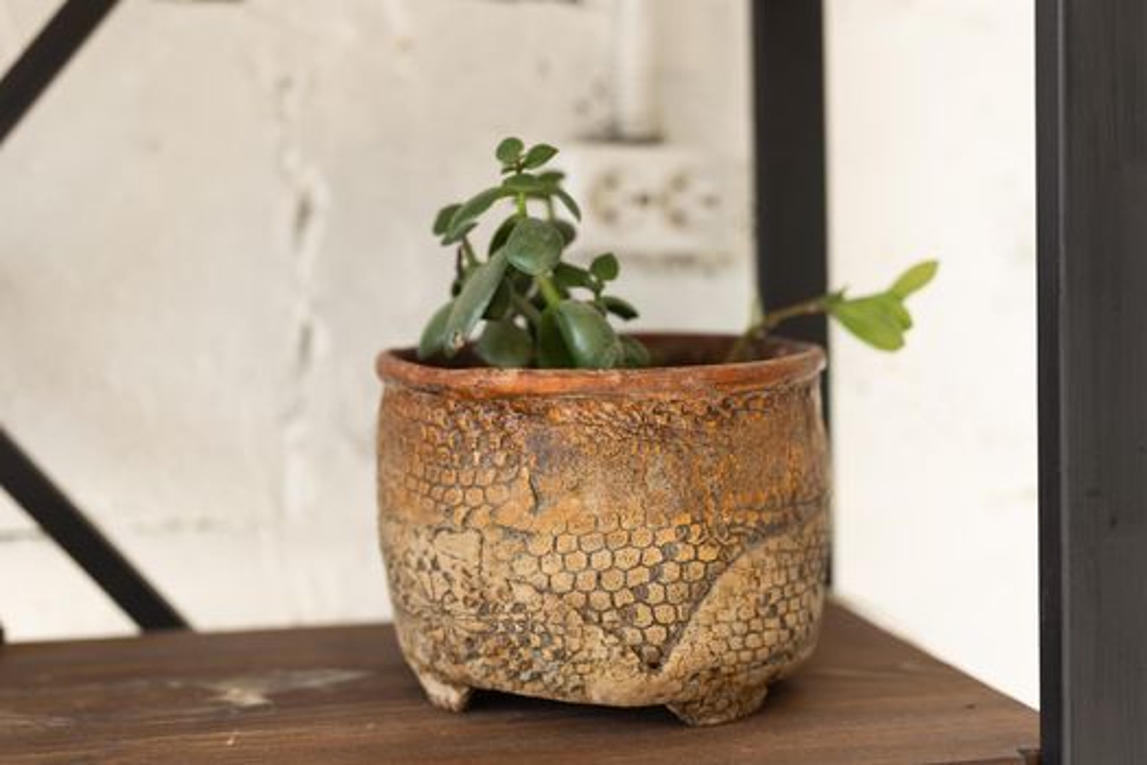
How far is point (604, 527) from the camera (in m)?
0.98
